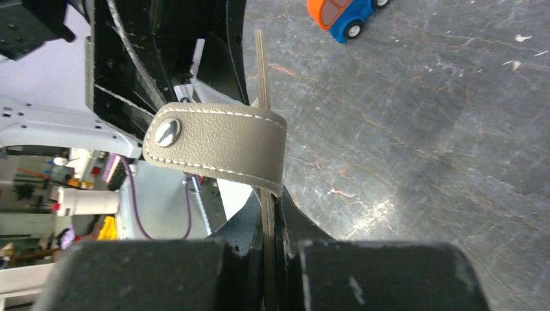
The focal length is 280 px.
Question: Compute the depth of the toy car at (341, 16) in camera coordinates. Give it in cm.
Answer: I'd say 35.7 cm.

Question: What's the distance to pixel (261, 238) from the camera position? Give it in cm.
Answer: Somewhere near 8.0 cm.

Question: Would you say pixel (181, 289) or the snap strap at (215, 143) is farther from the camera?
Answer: The snap strap at (215, 143), I'd say.

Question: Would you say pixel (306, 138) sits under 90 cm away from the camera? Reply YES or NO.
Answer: YES

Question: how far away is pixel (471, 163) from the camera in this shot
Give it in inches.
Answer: I'd estimate 10.4 in.

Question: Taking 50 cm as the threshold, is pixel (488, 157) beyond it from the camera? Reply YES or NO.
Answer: NO

